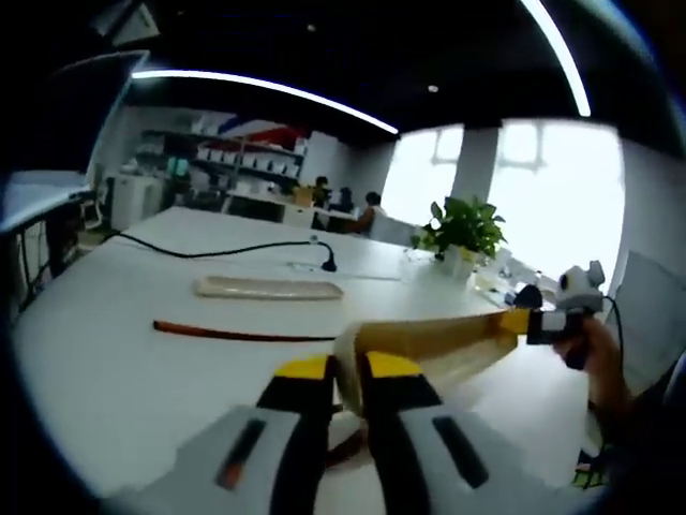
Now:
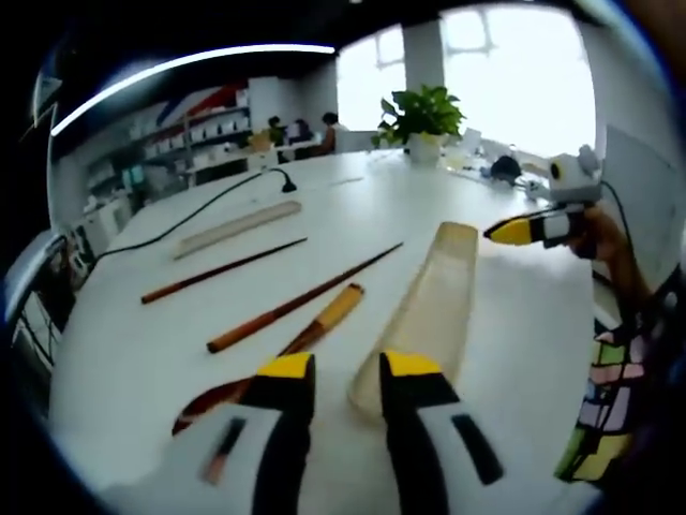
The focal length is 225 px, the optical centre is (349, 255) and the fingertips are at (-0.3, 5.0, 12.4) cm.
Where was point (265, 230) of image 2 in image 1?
[298, 307]
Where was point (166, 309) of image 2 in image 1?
[178, 353]
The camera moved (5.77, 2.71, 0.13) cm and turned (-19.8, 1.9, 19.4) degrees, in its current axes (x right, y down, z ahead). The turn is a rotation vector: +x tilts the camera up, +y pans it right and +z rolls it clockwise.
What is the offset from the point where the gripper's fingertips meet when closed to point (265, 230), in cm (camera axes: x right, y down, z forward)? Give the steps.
In image 1: (298, 307)
Lens distortion: too large to triangulate
Depth ≈ 32.0 cm
Right of the camera ≈ -12.7 cm
Down from the camera ≈ -3.8 cm
Offset = (right, down, depth) − fingertips = (-12.7, -3.8, 32.0) − (-0.3, 5.0, 12.4) = (-12.4, -8.8, 19.6) cm
Between the fingers? no
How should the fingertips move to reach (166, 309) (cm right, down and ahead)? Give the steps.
In image 1: (178, 353)
Lens distortion: too large to triangulate
Depth ≈ 17.1 cm
Right of the camera ≈ -19.1 cm
Down from the camera ≈ 5.7 cm
Offset = (right, down, depth) − fingertips = (-19.1, 5.7, 17.1) − (-0.3, 5.0, 12.4) = (-18.8, 0.7, 4.7) cm
Between the fingers? no
